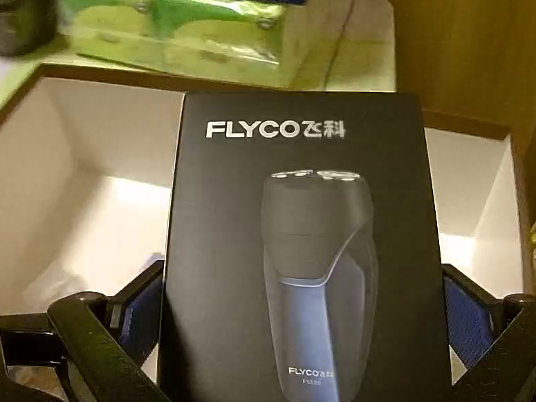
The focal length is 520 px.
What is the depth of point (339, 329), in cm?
11.3
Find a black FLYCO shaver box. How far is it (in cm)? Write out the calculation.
Position in the image: (306, 281)
Edges: (167, 253), (438, 253)
Size in pixels = 438 - 167 = 271 px
Actual size: about 6.7 cm
Distance = focal length * actual size / size in pixels = 520 * 6.7 / 271 = 12.9 cm
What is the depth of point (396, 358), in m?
0.111
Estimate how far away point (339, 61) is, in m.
0.543
